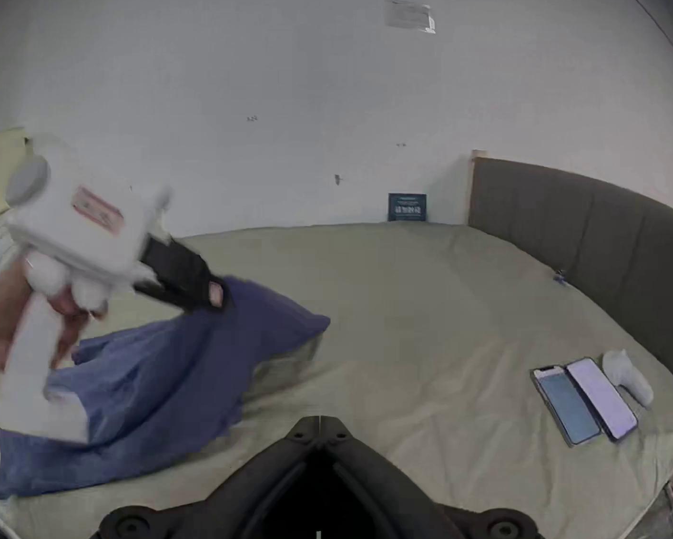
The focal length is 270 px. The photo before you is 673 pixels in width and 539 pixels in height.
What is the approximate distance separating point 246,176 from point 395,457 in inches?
43.51

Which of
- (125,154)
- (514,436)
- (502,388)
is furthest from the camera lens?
(125,154)

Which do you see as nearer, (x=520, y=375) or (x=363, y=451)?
(x=363, y=451)

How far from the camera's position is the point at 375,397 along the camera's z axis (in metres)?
0.32

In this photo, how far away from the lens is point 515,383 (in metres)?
0.32

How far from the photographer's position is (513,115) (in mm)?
1016

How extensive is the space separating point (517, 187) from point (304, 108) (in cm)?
83.7

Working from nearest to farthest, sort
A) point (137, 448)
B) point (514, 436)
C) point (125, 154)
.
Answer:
point (137, 448) < point (514, 436) < point (125, 154)

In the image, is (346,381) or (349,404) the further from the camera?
(346,381)

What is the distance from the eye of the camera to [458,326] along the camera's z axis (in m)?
0.44

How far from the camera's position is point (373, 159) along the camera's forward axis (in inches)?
42.72

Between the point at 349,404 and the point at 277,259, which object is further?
the point at 277,259

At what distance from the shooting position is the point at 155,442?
0.21 metres

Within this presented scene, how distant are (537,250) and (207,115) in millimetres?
1284

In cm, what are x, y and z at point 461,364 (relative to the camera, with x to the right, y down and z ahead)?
(18.8, 13.6, 35.9)

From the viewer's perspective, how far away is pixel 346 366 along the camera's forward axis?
1.209ft

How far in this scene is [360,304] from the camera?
51.7 centimetres

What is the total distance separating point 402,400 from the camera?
1.015 ft

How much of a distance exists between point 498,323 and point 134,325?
0.71 metres

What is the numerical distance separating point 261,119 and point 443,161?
0.79m

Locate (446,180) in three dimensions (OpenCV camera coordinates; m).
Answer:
(0.497, -0.411, 1.138)

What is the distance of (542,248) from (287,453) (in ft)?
2.77

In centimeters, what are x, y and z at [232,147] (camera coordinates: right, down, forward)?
(-41.9, -51.7, 100.6)
